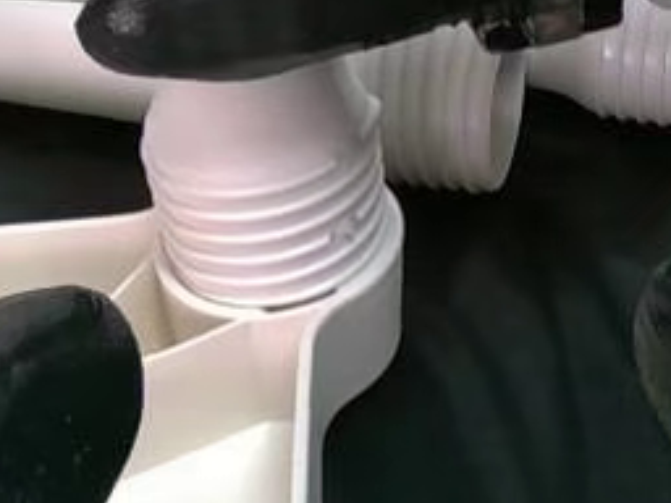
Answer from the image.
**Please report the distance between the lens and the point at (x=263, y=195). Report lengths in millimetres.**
Around 200 millimetres

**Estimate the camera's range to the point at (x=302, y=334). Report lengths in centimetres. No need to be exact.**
Around 21 centimetres

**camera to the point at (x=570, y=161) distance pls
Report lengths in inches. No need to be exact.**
Around 11 inches

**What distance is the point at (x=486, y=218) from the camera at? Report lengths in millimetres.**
Around 269 millimetres

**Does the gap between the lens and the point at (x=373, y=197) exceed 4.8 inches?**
Yes

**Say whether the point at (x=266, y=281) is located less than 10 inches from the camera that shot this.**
Yes

